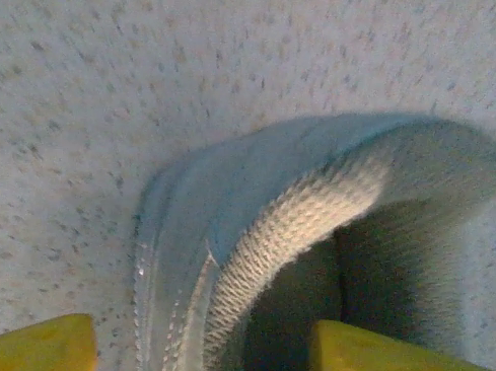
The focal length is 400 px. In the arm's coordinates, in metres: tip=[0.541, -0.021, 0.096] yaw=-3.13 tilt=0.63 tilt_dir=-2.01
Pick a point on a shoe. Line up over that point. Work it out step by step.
Shoe: pixel (284, 227)
Going straight down, the gripper lands at: (201, 339)
Offset right in the image ≈ 0.009 m
Offset up in the image ≈ 0.027 m
Image right, in the arm's axes = (cos(yaw), sin(yaw)) = (cos(-3.13), sin(-3.13)) = (-1.000, -0.012)
Image up, in the arm's axes = (-sin(yaw), cos(yaw)) = (0.012, -1.000)
Move = offset right × image right + offset up × image up = 0.009 × (-1.000, -0.012) + 0.027 × (0.012, -1.000) = (-0.009, -0.027) m
Target = tip + move = (0.541, -0.021) + (-0.009, -0.027) = (0.532, -0.048) m
Distance to move = √((-0.009)² + (-0.027)²) = 0.028 m
Lined up before the move (within 0.02 m)? 0.028 ≥ 0.02, so no
